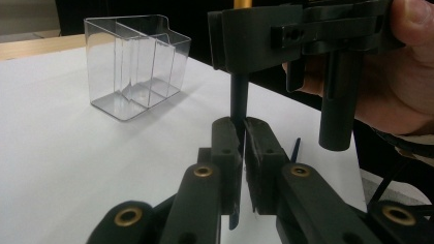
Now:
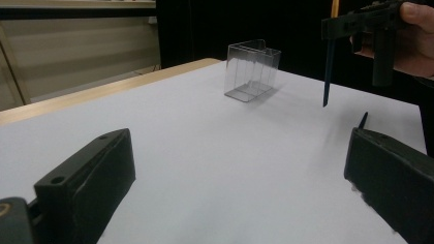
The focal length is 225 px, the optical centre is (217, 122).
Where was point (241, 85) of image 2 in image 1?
[114, 92]
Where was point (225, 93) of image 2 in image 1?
[93, 101]
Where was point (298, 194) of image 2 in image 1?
out of view
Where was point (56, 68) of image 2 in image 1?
out of view
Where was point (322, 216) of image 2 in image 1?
out of view
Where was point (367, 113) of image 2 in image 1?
[300, 139]
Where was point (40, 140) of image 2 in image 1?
out of view
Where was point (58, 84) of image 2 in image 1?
out of view
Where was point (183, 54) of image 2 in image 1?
hidden
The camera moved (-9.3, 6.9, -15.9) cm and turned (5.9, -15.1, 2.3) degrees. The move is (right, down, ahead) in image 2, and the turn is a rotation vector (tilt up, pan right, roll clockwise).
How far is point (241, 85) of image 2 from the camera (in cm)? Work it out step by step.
In image 1: (114, 92)
Lens distortion: small
Corrected for the turn = (114, 92) rotated by (-5.9, 15.1, -2.3) degrees = (179, 120)
Parallax in x = 179 - 241 = -62 px
Pixels from centre = 179 - 217 = -38 px
Depth = (focal length * move right - pixels from centre * move ahead) / parallax = (225 * (-9.3) - (-38) * (-15.9)) / (-62) = (-2092.5 - 604.2) / (-62) = -2696.7 / (-62) = 43.5 cm
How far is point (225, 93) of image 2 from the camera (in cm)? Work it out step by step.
In image 1: (93, 101)
Lens distortion: small
Corrected for the turn = (93, 101) rotated by (-5.9, 15.1, -2.3) degrees = (162, 129)
Parallax in x = 162 - 225 = -63 px
Pixels from centre = 162 - 217 = -55 px
Depth = (focal length * move right - pixels from centre * move ahead) / parallax = (225 * (-9.3) - (-55) * (-15.9)) / (-63) = (-2092.5 - 874.5) / (-63) = -2967 / (-63) = 47.1 cm
